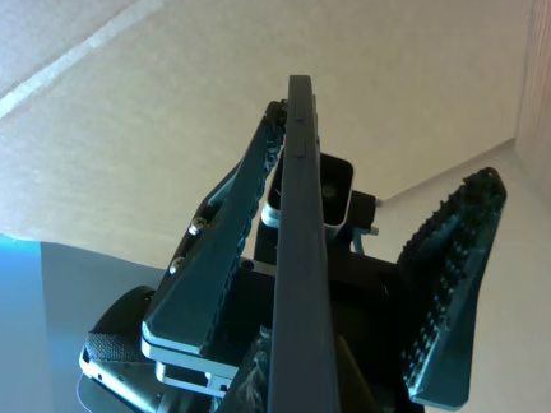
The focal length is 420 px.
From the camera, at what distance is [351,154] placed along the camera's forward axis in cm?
69.8

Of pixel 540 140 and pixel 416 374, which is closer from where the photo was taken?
pixel 416 374

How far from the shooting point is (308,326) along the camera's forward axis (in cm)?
7.1

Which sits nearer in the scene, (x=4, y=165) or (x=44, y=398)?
(x=4, y=165)

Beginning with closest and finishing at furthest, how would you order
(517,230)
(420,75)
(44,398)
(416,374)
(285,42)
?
(416,374) < (285,42) < (420,75) < (517,230) < (44,398)

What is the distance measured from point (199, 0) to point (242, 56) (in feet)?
0.266

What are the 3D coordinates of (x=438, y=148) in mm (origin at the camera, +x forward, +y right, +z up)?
(771, 314, 112)

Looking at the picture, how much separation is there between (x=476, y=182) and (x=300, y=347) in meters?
0.086

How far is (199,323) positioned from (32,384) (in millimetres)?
2550

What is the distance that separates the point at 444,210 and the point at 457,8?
432mm

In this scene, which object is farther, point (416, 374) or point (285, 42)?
point (285, 42)

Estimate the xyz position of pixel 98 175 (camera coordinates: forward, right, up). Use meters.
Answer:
(0.547, -0.223, 0.040)

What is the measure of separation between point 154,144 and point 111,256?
1.009ft

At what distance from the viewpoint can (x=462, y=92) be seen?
62.5 cm

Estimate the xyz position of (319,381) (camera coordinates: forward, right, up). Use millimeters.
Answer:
(63, 7, -27)

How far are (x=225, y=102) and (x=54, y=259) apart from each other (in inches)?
91.36

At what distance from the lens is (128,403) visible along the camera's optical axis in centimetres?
23.1

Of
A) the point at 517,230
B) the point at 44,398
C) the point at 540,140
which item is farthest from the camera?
the point at 44,398

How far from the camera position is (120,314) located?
23.4 cm

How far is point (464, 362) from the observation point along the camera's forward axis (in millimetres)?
130

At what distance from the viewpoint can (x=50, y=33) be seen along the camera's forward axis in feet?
1.212

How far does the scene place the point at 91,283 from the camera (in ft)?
7.721

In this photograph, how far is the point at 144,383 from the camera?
222 millimetres
